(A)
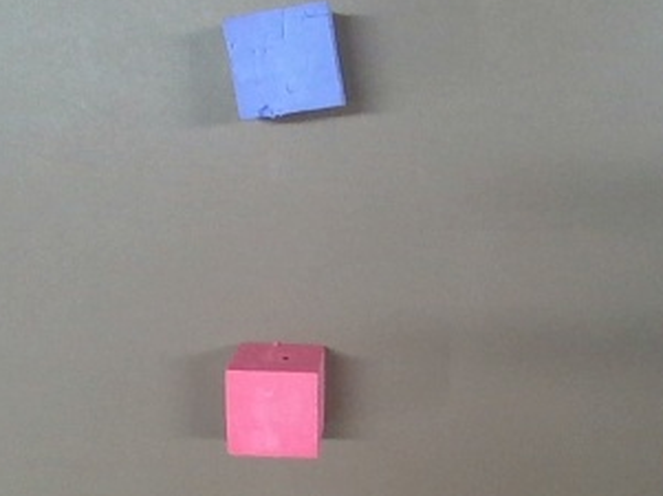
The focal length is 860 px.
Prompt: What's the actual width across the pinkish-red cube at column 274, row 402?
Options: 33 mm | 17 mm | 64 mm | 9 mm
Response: 64 mm

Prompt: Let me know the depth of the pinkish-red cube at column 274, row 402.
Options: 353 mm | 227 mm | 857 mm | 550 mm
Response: 550 mm

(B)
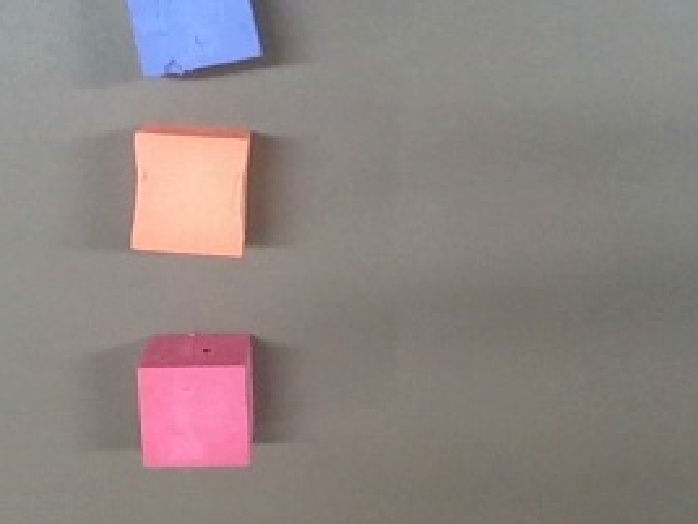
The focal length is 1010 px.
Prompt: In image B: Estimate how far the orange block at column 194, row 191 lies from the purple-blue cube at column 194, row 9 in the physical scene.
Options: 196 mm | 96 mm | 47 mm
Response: 96 mm

